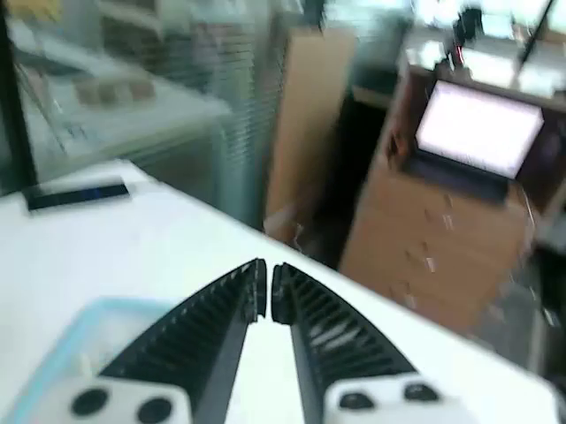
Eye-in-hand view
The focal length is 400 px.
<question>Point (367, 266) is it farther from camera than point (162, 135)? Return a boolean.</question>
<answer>true</answer>
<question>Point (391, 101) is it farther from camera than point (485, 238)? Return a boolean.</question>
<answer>true</answer>
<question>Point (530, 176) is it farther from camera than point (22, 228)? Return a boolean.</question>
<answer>true</answer>
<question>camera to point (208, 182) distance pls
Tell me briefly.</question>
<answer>The distance from the camera to point (208, 182) is 1.21 meters.</answer>
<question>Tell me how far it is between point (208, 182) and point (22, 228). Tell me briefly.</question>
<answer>Taking depth into account, point (208, 182) and point (22, 228) are 0.61 meters apart.</answer>
